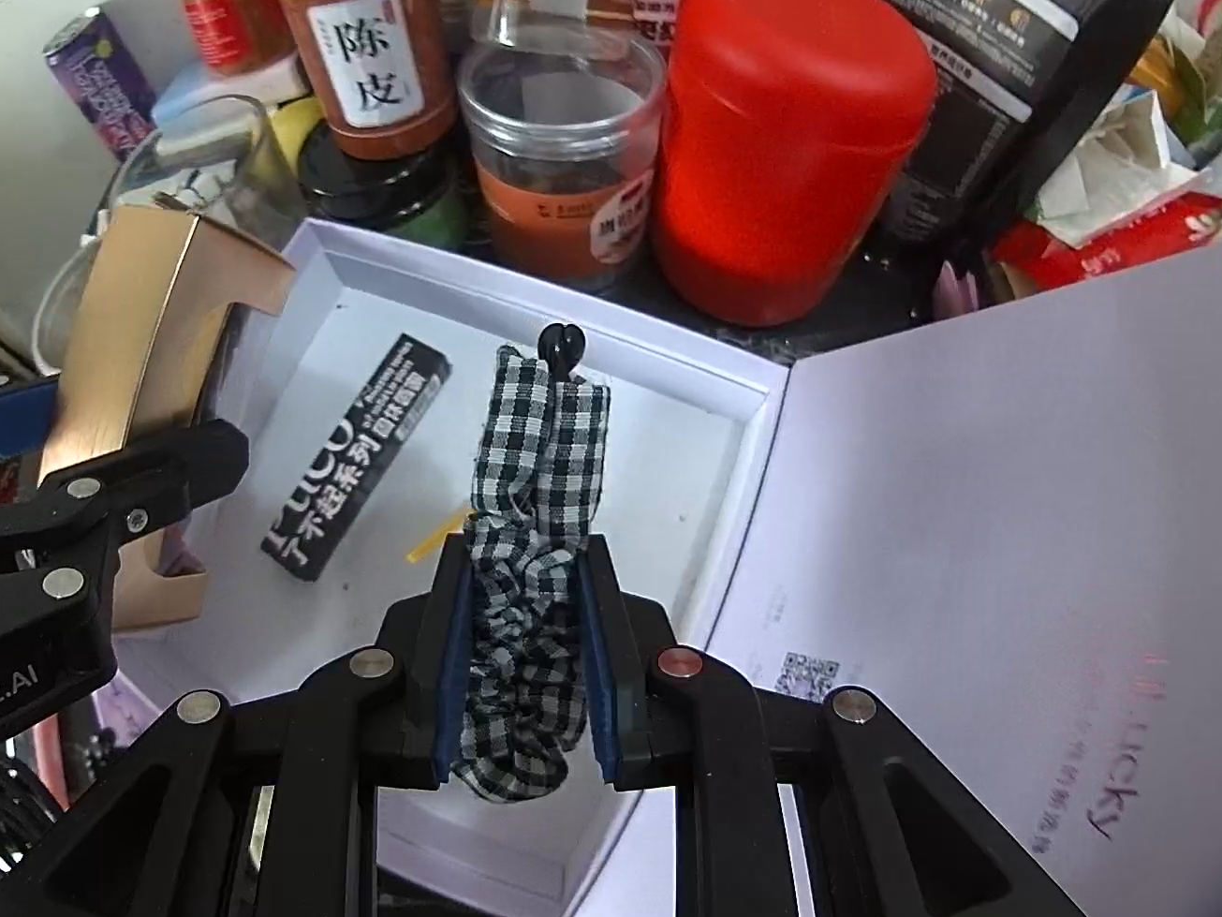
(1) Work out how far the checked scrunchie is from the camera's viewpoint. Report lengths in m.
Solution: 0.109 meters
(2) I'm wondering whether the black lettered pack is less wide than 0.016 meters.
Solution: no
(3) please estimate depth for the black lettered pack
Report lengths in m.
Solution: 0.238 meters
